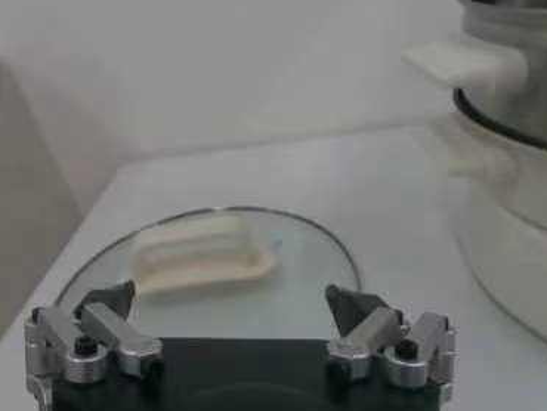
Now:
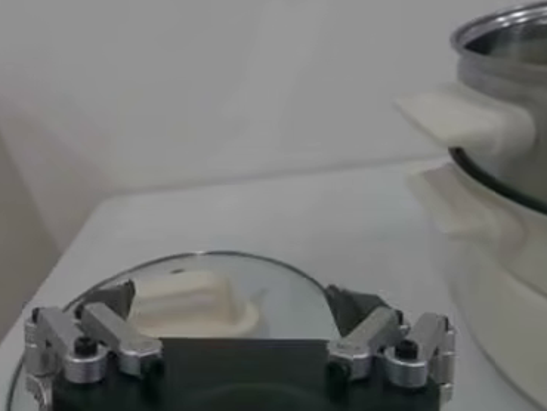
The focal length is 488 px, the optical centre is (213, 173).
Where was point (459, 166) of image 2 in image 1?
[460, 111]
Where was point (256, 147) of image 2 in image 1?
[271, 111]
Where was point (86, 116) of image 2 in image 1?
[107, 83]
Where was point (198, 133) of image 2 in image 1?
[215, 99]
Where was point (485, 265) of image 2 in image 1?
[485, 205]
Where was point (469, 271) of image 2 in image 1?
[471, 214]
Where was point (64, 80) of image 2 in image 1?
[86, 49]
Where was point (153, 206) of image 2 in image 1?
[172, 169]
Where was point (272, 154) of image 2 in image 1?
[287, 119]
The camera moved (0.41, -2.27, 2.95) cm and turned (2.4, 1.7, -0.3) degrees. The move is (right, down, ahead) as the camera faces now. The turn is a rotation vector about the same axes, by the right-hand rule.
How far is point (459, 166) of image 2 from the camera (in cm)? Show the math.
In image 1: (460, 111)
Lens distortion: small
With the camera's turn undone = (460, 111) rotated by (-2.4, -1.7, 0.3) degrees = (441, 134)
Shift in y = 134 - 166 = -32 px
Pixels from centre = 134 - 173 = -39 px
Depth = (focal length * move down - pixels from centre * move ahead) / shift = (488 * (-2.27) - (-39) * 2.95) / (-32) = (-1107.76 - (-115.05)) / (-32) = -992.71 / (-32) = 31.0 cm
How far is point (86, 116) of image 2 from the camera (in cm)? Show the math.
In image 1: (107, 83)
Lens distortion: small
With the camera's turn undone = (107, 83) rotated by (-2.4, -1.7, 0.3) degrees = (93, 103)
Shift in y = 103 - 116 = -13 px
Pixels from centre = 103 - 173 = -70 px
Depth = (focal length * move down - pixels from centre * move ahead) / shift = (488 * (-2.27) - (-70) * 2.95) / (-13) = (-1107.76 - (-206.5)) / (-13) = -901.26 / (-13) = 69.3 cm
